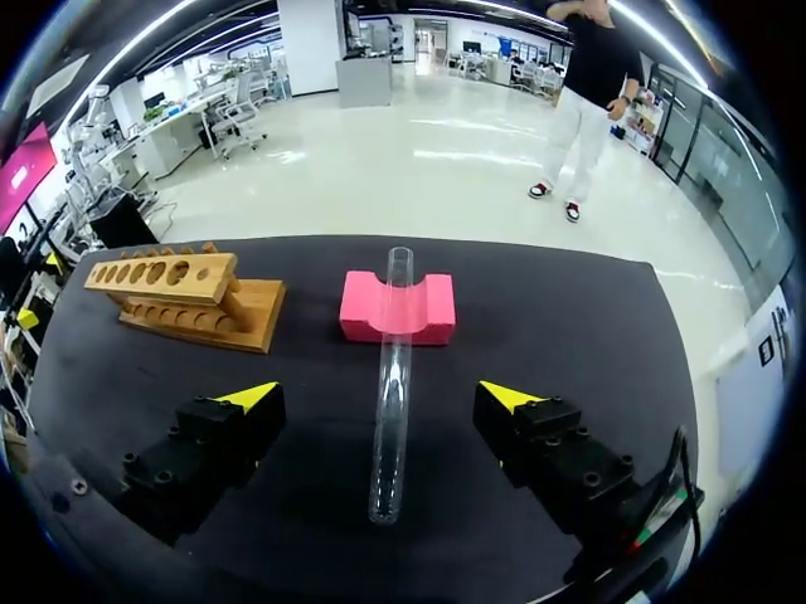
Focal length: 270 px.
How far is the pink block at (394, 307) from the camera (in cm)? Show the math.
Real size ≈ 7.7 cm
Opposite edges: (342, 305), (454, 310)
Size in the image = √((454 - 342)² + (310 - 305)²) = 112 px
Distance from the camera = focal length · real size / size in the image = 270 · 7.7 / 112 = 18.6 cm
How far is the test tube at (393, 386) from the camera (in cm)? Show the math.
Real size ≈ 2.1 cm
Opposite edges: (378, 385), (409, 387)
Size in the image = √((409 - 378)² + (387 - 385)²) = 31 px
Distance from the camera = focal length · real size / size in the image = 270 · 2.1 / 31 = 18.3 cm
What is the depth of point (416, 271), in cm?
24.8
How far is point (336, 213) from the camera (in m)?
1.573
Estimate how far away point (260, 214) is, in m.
1.607
